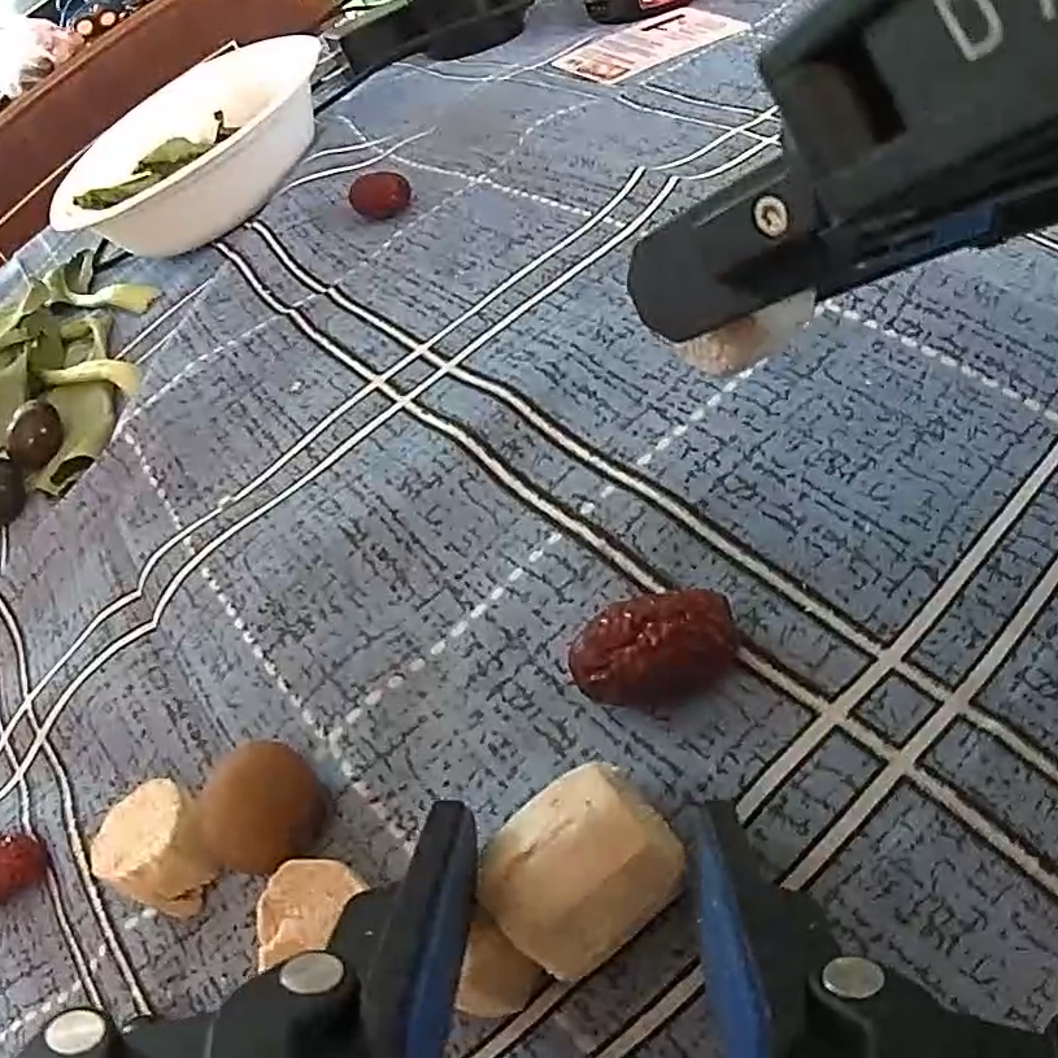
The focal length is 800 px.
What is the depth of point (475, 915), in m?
0.111
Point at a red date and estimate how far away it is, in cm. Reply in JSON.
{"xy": [647, 653], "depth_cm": 13.7}
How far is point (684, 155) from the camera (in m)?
0.233
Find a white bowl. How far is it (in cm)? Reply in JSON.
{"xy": [257, 85], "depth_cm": 30.8}
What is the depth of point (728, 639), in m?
0.138
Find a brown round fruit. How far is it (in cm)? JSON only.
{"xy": [264, 800], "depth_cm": 13.8}
